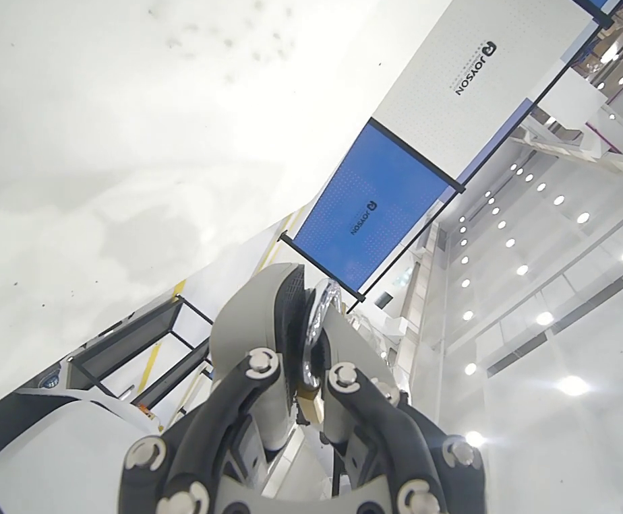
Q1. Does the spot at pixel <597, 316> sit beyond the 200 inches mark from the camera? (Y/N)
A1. Y

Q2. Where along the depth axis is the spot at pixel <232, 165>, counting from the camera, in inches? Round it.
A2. It's about 11 inches away.

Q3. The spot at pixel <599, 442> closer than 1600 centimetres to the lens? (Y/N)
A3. Y

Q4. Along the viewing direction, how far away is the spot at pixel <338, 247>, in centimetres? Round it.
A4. The spot at pixel <338, 247> sits about 355 centimetres away.

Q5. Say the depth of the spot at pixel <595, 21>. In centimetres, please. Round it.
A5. It's 220 centimetres away.

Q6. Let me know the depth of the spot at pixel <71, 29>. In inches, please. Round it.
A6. It's about 4 inches away.

